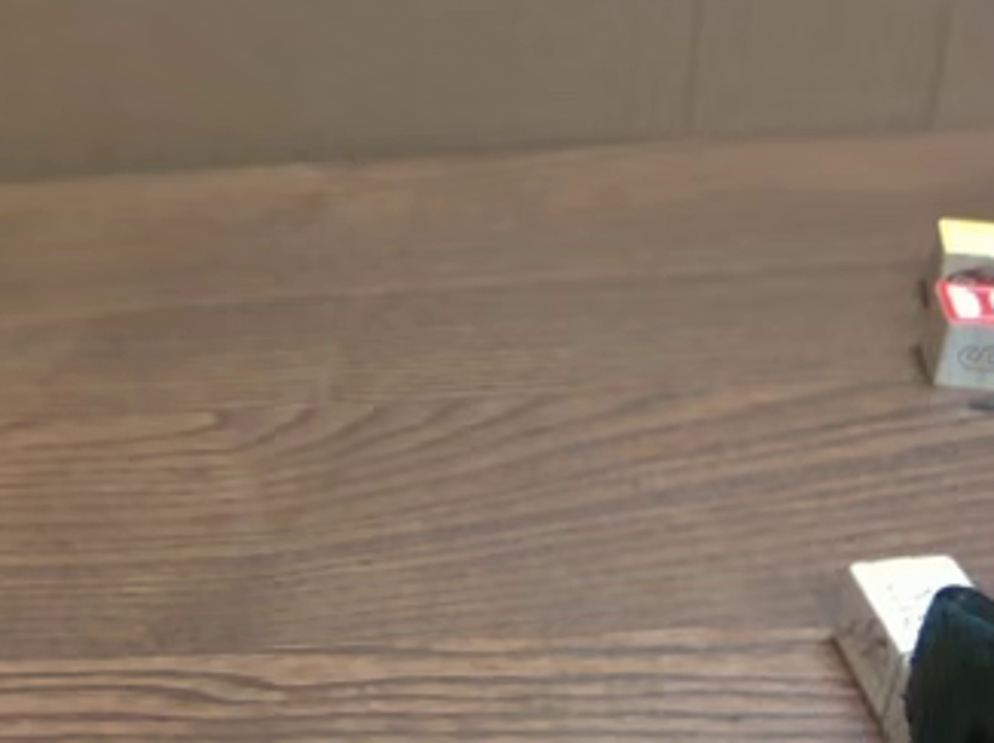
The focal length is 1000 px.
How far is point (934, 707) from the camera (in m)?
0.084
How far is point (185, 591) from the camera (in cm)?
32.2
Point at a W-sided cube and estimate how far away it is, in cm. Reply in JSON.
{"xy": [980, 328], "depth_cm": 37.0}
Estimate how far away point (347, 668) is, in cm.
29.3
